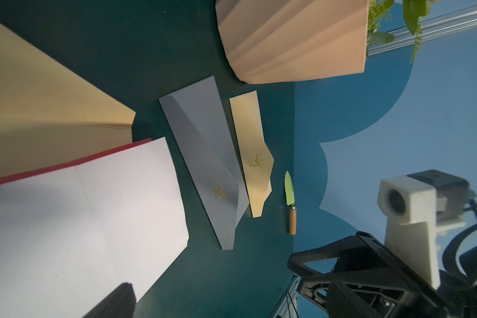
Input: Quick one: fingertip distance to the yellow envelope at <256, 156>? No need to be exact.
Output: Approximately 263mm.
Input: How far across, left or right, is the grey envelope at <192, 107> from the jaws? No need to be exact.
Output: Left 47mm.
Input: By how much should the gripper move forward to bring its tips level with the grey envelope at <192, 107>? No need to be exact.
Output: Approximately 184mm.
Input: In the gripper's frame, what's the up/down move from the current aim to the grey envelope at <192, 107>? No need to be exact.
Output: Up 44mm.
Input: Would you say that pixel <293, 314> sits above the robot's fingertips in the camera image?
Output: No.
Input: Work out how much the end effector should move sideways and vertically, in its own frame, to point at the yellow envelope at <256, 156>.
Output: Right 45mm; down 47mm.
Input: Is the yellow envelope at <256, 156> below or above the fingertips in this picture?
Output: Above.
